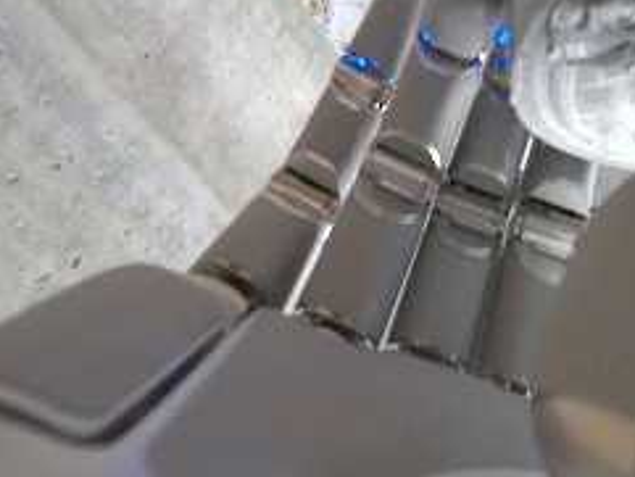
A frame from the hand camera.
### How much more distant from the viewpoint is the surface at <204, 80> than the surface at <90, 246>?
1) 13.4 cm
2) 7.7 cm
1

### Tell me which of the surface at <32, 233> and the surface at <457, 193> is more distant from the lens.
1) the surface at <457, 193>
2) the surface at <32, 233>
2

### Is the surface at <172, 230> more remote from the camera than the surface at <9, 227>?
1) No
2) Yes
2

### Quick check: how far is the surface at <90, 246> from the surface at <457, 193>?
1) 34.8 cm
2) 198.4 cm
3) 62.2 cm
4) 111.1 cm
3

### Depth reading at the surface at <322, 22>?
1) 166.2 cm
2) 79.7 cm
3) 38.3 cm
2

